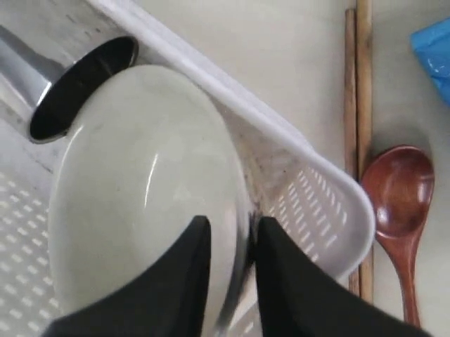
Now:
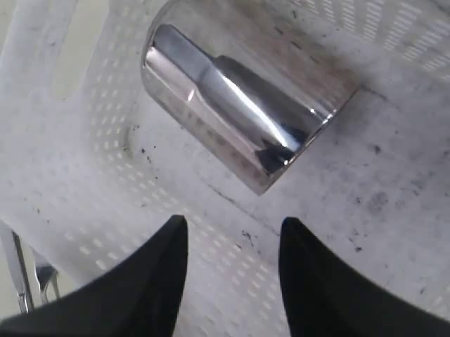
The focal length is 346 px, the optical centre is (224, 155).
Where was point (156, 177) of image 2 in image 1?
out of view
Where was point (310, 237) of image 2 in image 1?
on the gripper
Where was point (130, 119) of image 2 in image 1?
out of view
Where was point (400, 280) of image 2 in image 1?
hidden
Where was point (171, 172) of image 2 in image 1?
out of view
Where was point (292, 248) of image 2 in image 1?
on the gripper
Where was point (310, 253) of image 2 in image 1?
on the gripper
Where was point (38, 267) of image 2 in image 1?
out of view
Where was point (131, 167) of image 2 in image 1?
out of view
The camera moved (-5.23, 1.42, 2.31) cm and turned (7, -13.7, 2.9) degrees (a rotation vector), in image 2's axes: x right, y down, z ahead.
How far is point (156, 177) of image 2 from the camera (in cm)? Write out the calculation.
In image 1: out of view, so can't triangulate
Depth by eye ≈ 22.5 cm
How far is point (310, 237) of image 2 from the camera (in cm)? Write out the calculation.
In image 1: it moves with the camera, so can't triangulate
Depth by eye ≈ 10.0 cm
